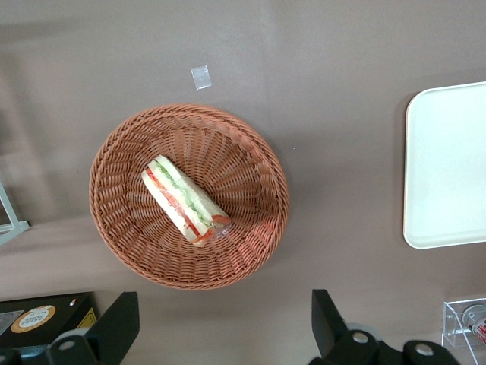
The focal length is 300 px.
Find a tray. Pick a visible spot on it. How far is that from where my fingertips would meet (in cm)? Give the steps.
Where the fingertips would meet: at (223, 281), depth ≈ 16.3 cm
Tray: at (448, 167), depth ≈ 46.8 cm
Forward = object depth − fingertip depth = 46.8 − 16.3 = 30.5 cm
Right of the fingertips ≈ 33.7 cm
Down from the fingertips ≈ -8.3 cm
Total distance = √(forward² + right² + down²) = √(30.5² + 33.7² + (-8.3)²) = 46.2 cm
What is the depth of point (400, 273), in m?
0.532
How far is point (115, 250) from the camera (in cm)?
46.0
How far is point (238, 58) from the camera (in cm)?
43.0
